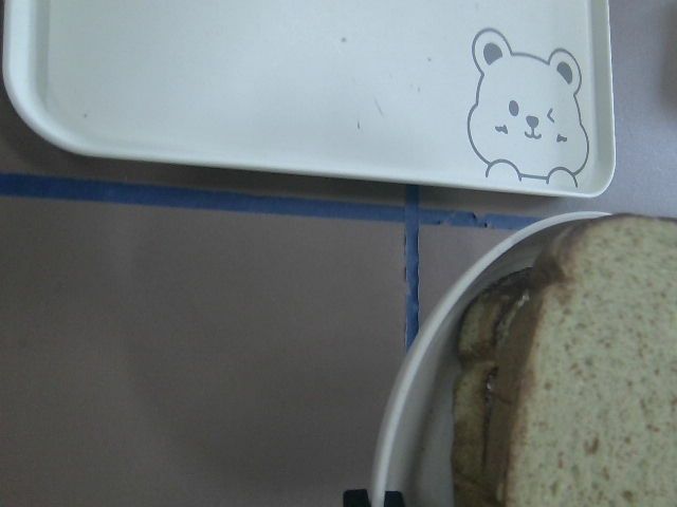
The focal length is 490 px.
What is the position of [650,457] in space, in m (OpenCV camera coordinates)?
(0.091, 0.059, 0.142)

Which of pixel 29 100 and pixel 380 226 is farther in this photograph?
pixel 380 226

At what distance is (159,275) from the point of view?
0.238 meters

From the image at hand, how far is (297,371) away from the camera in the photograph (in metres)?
0.267

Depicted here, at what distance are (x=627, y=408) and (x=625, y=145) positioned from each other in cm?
32.0

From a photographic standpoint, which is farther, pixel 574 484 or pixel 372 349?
pixel 372 349

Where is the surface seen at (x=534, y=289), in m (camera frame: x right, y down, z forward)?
(0.059, 0.010, 0.149)

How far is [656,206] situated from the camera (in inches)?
16.13

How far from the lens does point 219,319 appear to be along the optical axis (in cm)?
25.0

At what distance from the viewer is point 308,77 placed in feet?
0.894

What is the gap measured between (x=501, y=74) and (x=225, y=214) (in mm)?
215

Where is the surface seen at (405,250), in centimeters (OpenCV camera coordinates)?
(4.1, -0.3, 30.0)

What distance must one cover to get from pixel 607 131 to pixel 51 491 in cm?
41.7

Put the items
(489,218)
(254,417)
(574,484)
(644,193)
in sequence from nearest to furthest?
(574,484) < (254,417) < (489,218) < (644,193)

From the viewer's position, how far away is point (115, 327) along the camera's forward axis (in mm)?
229

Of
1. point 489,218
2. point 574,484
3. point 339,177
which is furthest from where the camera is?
point 489,218

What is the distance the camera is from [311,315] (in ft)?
0.892

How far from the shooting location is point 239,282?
255 mm

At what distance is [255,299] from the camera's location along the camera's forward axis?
259mm

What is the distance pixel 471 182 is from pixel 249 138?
0.143 metres

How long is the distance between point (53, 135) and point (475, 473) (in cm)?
21.1

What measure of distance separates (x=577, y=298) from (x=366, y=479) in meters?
0.189
